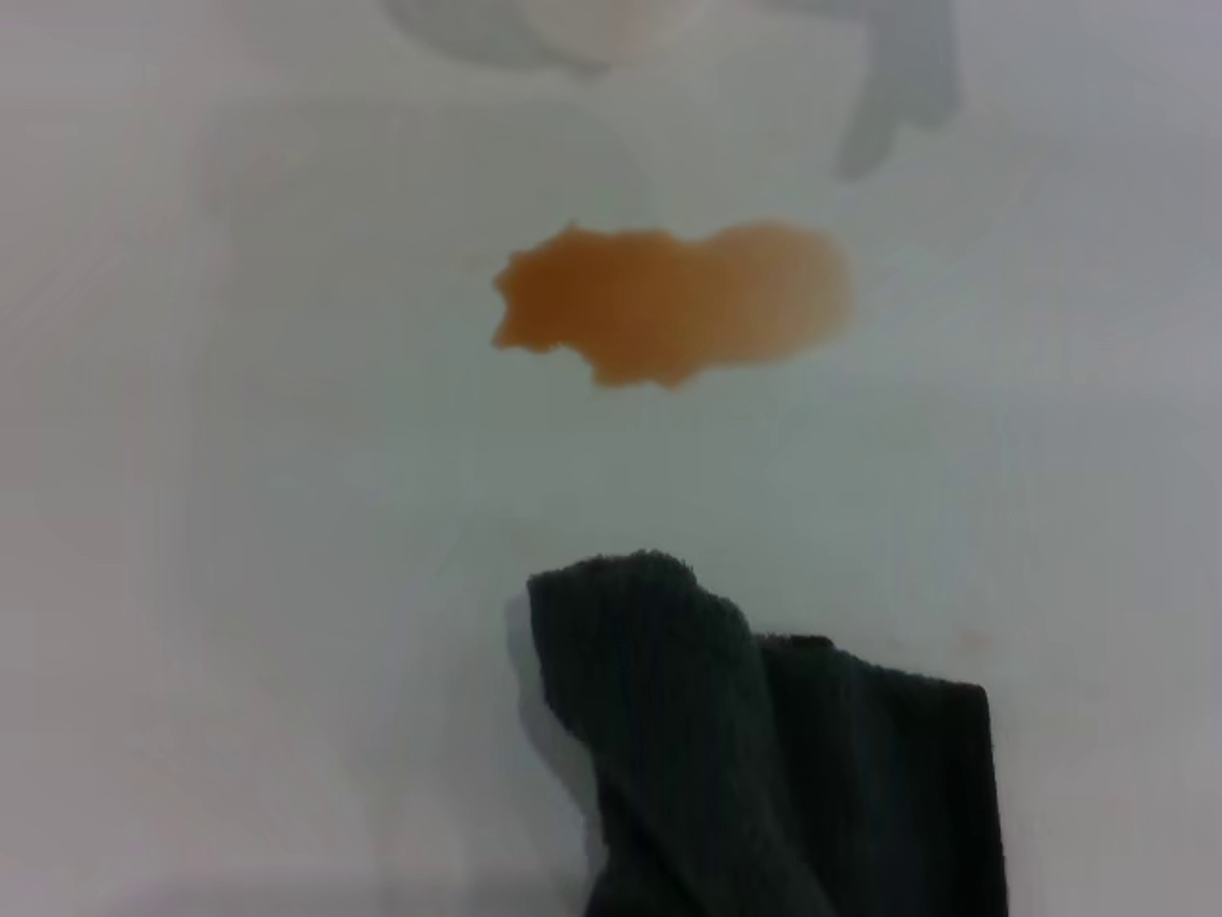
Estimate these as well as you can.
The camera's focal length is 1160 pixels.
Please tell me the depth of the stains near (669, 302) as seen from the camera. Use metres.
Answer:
0.264 m
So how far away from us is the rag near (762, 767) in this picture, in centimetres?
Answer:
19.6 cm
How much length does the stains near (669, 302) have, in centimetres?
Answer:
7.9 cm
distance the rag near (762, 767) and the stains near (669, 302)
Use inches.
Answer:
4.4 in
